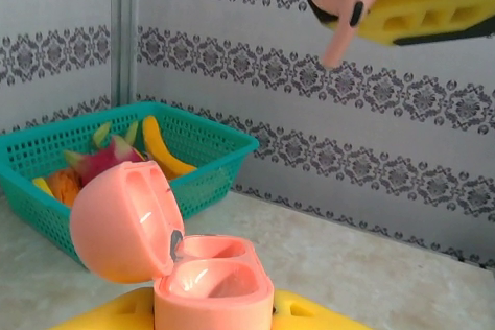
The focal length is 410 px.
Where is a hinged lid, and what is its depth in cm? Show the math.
Pixel: (126, 222)
Edges: (107, 170), (144, 281)
Span in pixels = √((144 - 107)² + (281 - 170)²) = 117 px
True span ≈ 2.0 cm
Depth = focal length × true span / span in pixels = 410 × 2.0 / 117 = 7.0 cm
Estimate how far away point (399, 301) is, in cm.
50.7
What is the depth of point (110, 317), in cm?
7.3
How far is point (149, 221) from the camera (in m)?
0.072
